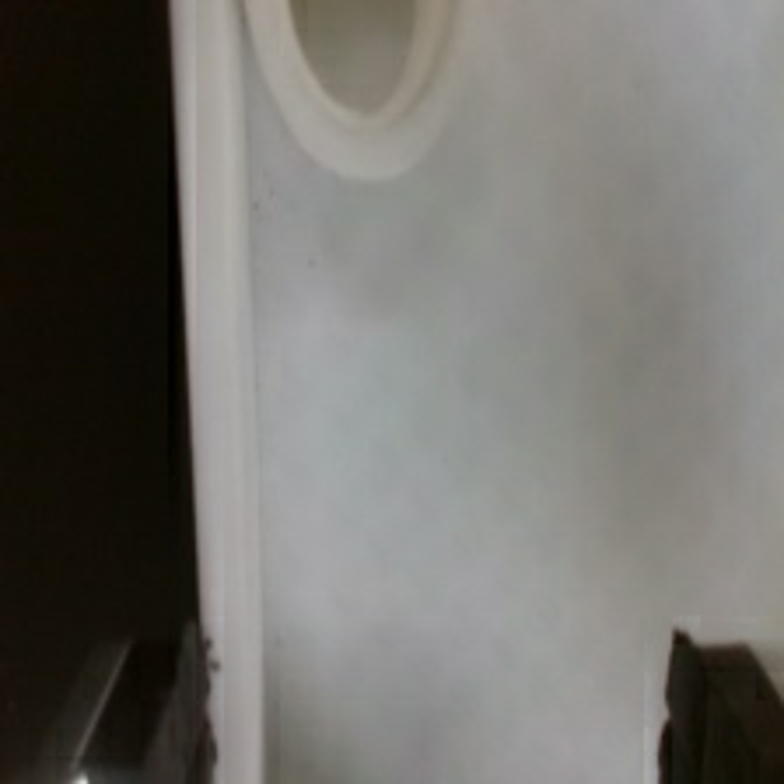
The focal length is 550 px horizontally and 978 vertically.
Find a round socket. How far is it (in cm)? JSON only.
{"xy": [369, 78], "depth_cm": 10.7}
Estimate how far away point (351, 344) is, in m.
0.114
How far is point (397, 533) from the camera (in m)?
0.121
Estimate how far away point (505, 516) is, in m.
0.124
